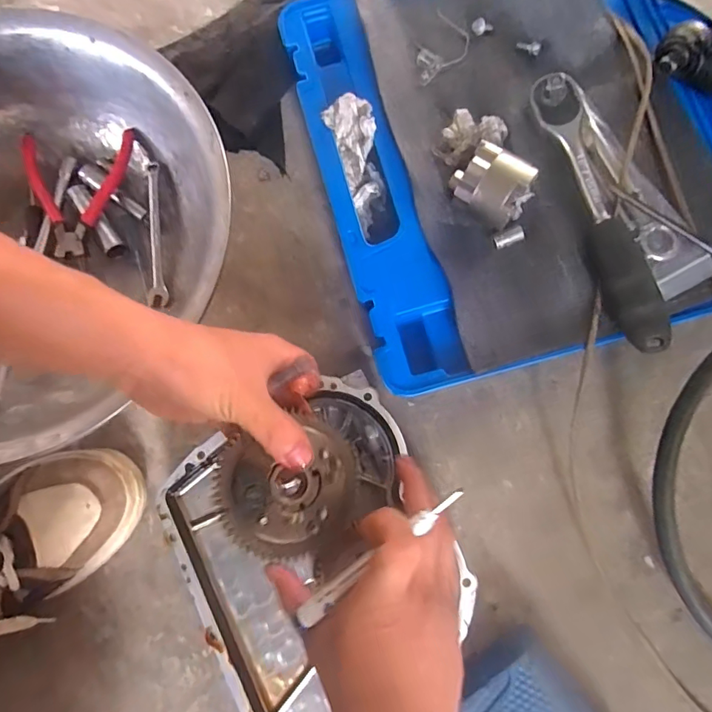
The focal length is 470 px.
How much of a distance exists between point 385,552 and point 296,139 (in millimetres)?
406

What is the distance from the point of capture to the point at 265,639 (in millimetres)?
367

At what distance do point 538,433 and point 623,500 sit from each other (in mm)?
87

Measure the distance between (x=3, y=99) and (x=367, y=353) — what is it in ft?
1.359

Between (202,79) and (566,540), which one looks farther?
(202,79)

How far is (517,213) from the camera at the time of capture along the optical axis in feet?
1.361

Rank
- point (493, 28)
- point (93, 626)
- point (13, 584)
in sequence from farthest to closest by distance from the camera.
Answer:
point (493, 28) > point (93, 626) > point (13, 584)

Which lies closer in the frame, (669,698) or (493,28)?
(669,698)

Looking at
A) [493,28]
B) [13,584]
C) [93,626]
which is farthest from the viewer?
[493,28]

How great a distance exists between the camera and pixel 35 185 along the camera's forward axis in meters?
0.452

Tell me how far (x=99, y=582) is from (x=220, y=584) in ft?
0.401

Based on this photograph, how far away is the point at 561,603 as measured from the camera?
387mm

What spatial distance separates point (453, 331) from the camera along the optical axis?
406mm

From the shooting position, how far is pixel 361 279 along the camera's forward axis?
39.9 centimetres

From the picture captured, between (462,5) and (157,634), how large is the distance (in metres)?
0.634

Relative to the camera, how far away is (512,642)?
0.361m

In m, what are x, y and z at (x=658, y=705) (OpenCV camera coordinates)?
(0.240, 0.276, 0.374)

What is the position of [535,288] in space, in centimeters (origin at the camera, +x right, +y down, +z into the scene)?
(15.0, -5.6, 39.6)

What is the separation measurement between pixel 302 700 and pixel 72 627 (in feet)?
0.695

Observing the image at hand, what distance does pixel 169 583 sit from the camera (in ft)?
1.339

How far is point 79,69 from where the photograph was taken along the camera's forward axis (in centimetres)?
41.9

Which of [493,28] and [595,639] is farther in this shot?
[493,28]

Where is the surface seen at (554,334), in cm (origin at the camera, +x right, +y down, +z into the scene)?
(16.1, -1.7, 38.4)
